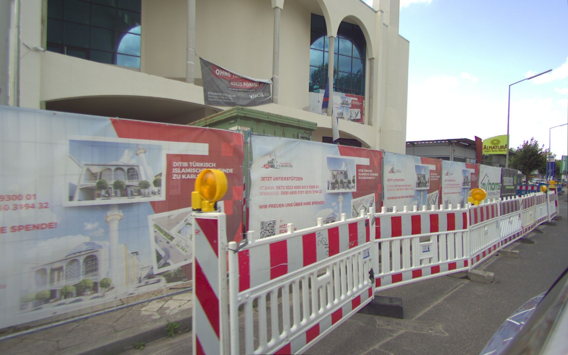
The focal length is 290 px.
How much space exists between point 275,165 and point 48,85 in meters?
7.80

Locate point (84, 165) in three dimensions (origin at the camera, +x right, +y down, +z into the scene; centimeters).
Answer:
(-179, -8, 269)

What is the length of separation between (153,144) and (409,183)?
591 cm

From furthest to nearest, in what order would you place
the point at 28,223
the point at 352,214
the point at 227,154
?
the point at 352,214 > the point at 227,154 > the point at 28,223

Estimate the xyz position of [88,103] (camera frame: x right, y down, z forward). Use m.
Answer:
(-8.31, -2.96, 12.72)

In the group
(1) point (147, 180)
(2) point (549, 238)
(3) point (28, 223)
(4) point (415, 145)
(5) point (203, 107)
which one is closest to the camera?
(3) point (28, 223)

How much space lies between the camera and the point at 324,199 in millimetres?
4830

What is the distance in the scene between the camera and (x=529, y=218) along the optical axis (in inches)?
307

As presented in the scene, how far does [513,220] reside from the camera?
6716 mm

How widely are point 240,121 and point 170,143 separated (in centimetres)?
290

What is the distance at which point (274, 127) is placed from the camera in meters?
6.64

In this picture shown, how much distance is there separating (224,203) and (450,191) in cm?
781

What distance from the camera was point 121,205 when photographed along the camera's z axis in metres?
2.90

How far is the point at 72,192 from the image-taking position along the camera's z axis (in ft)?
8.71

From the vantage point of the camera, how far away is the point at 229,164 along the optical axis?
3.67 metres

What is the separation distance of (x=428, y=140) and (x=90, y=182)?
3305cm

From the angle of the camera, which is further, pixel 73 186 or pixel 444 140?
pixel 444 140

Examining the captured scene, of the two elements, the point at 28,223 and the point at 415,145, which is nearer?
the point at 28,223

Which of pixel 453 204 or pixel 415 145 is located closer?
pixel 453 204

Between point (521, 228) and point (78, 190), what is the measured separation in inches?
351

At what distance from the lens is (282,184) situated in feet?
14.0

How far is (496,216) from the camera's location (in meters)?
5.73

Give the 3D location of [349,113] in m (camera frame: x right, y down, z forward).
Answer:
(4.53, -3.81, 19.17)
